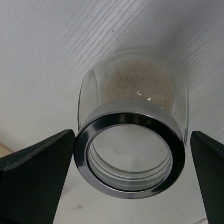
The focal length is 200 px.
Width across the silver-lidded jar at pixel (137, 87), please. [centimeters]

About 12.5 cm across.

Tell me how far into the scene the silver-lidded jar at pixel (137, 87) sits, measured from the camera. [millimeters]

Its depth is about 201 mm.

